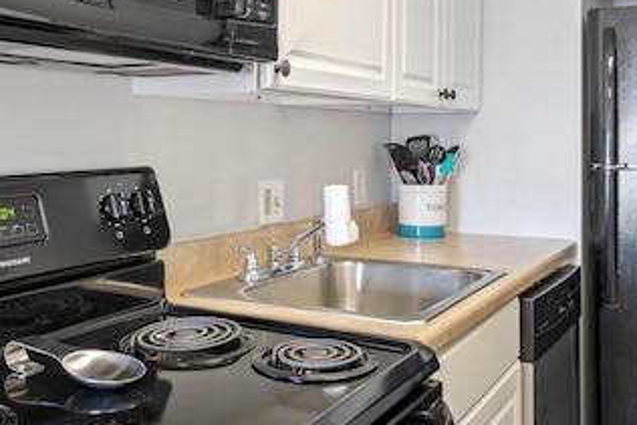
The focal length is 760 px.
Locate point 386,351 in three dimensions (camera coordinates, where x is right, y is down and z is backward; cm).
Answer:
(11, 23, -129)

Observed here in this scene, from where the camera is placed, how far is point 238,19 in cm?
124

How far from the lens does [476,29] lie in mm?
2617

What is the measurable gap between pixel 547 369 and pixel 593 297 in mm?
574

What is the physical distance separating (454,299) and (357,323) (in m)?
0.28

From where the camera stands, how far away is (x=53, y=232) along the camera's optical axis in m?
1.27

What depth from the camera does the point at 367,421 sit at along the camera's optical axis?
3.51 ft

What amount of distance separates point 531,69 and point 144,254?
64.9 inches

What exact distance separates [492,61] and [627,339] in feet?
3.32

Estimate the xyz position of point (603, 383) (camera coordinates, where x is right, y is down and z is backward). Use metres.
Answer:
(0.89, 0.53, -2.45)

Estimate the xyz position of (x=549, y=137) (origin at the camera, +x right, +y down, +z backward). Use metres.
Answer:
(0.78, -0.25, -2.59)

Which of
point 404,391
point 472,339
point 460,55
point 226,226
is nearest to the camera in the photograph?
point 404,391

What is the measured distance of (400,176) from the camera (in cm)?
260

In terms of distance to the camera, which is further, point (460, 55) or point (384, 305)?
point (460, 55)

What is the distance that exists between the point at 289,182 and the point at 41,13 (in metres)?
1.28

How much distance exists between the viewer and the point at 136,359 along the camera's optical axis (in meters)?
1.15

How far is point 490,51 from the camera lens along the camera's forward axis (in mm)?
2670

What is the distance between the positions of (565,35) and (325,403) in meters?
1.91

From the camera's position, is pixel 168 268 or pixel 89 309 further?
pixel 168 268

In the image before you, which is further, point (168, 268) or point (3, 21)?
point (168, 268)

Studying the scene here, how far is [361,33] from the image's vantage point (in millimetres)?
1796

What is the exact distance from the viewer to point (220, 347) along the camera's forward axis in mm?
1271

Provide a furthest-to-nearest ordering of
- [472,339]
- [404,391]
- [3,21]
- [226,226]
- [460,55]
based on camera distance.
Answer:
1. [460,55]
2. [226,226]
3. [472,339]
4. [404,391]
5. [3,21]
